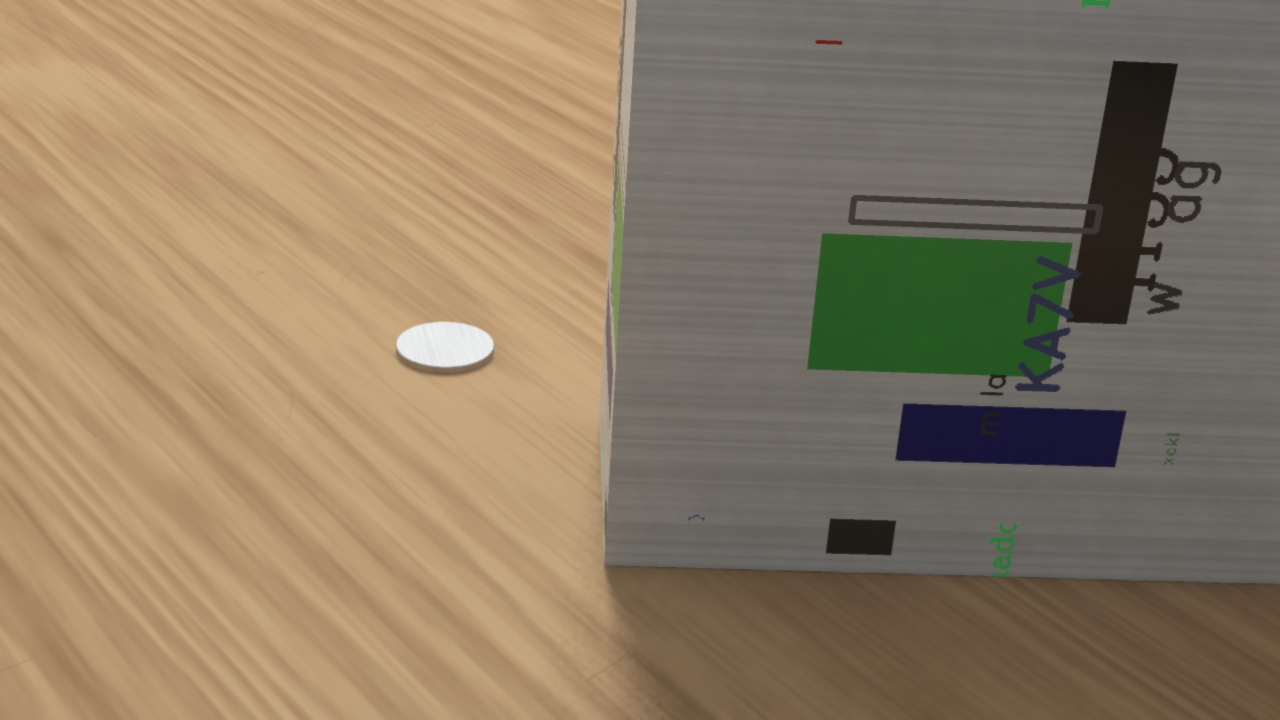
Distance of pixel (265, 55) from the lens (cm)?
Approx. 64.0 cm.
Tell me the distance from the viewpoint to the coin near (444, 347). [cm]
Approx. 45.6 cm.
How far back from the lens is pixel (1033, 76) (cm)?
Approx. 33.4 cm.
Depth-wise, which is further back, pixel (294, 238) or pixel (760, 378)?
Pixel (294, 238).
How far does the camera sit from pixel (669, 310) (cm)?
Approx. 35.3 cm.
